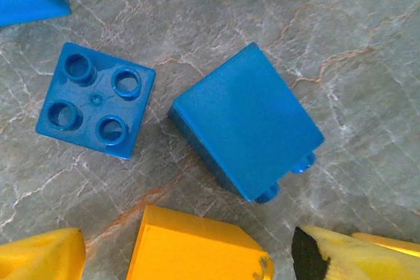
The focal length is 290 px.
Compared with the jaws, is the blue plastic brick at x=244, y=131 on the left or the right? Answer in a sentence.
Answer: To line up with the blue plastic brick at x=244, y=131, the gripper must shift right.
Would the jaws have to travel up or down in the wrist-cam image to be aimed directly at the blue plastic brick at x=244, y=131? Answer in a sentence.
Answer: In the camera picture, the vertical way to aim at the blue plastic brick at x=244, y=131 is up.
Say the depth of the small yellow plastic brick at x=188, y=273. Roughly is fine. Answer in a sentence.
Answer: Seen from the camera, the small yellow plastic brick at x=188, y=273 lies at a depth of 8 centimeters.
